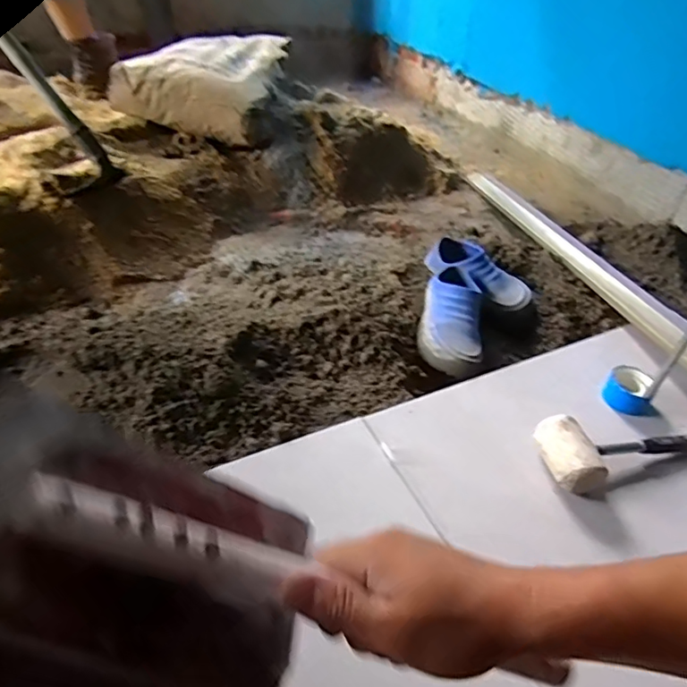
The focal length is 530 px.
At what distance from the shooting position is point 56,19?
4.792 ft

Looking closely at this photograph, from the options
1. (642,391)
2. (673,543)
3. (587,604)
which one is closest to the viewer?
(587,604)

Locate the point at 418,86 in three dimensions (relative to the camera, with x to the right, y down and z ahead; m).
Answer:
(0.311, -1.070, 2.216)

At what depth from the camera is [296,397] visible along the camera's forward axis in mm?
860

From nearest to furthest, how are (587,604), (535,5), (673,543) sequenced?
(587,604) < (673,543) < (535,5)

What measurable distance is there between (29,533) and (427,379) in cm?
76.8

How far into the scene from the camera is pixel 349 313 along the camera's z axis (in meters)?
0.966

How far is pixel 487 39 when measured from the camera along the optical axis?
1821mm

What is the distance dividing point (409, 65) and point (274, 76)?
889mm

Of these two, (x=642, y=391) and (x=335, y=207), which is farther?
(x=335, y=207)

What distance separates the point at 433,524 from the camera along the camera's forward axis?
0.713m

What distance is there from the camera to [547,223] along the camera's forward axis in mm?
1387

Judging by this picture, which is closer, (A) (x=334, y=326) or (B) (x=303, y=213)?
(A) (x=334, y=326)

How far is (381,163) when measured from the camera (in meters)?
1.564

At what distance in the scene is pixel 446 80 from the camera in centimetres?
203.9

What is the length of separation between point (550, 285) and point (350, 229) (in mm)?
543

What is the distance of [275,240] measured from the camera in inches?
53.99

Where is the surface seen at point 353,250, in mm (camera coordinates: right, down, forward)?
(26, -235, 1350)

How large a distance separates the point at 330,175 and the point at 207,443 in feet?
3.091

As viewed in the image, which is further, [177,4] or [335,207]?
[177,4]

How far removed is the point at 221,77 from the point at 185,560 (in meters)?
1.409

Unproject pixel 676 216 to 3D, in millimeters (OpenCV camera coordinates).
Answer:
(873, -332, 1396)

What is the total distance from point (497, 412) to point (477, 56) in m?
1.504
